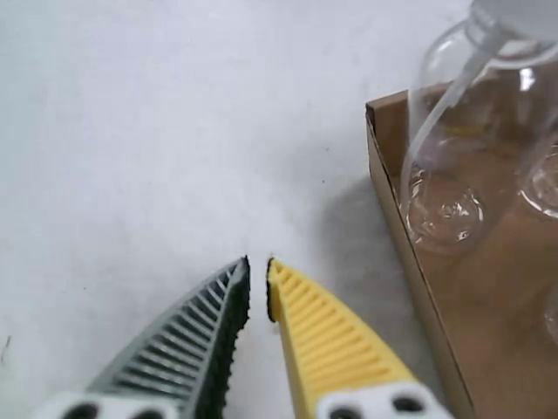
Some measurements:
What's the range from the camera to point (91, 106)? I need it in centimetres.
27.7
What's the range from the camera to point (51, 319)? I need it in centimetres.
20.4
What's the range from the camera to point (323, 225)? I need it in centimetres.
19.7
What's the range from the camera to point (534, 33)? I need it in centimetres.
9.0
What's the range from the camera to point (224, 199)? I need it in centimetres.
21.7
What's the range from the camera to point (483, 169)? I need it in centimetres.
18.8
How far is point (384, 363) from where the picture was taken? I need it in centimetres.
8.9
How far is it from point (51, 319) over to point (224, 199)? I need it in centimetres.
10.8
